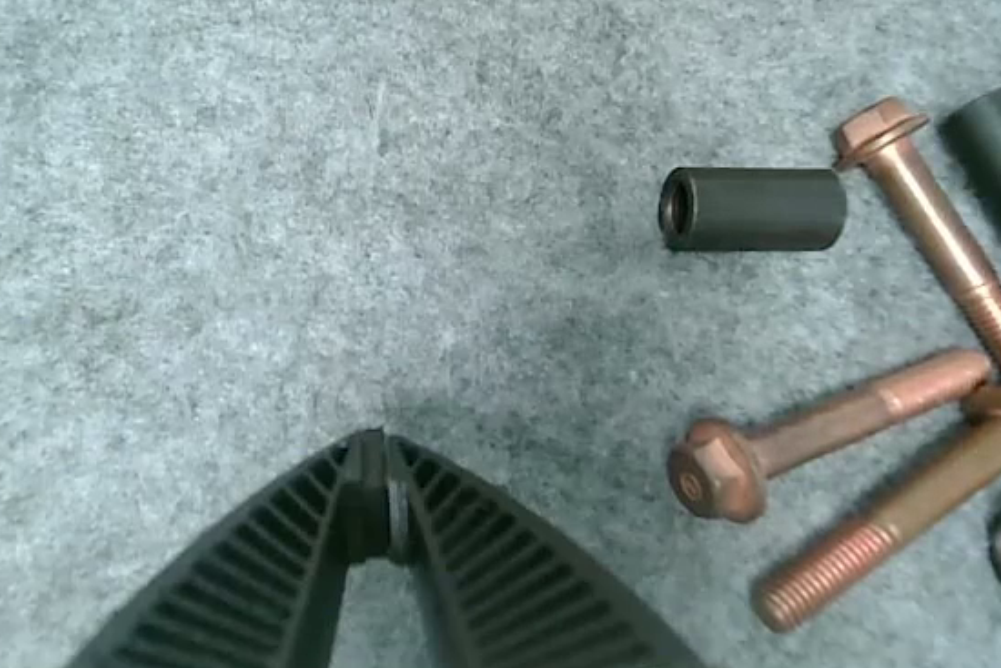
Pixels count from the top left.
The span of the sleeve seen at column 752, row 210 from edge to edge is 17 millimeters.
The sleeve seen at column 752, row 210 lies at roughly 170 millimeters from the camera.
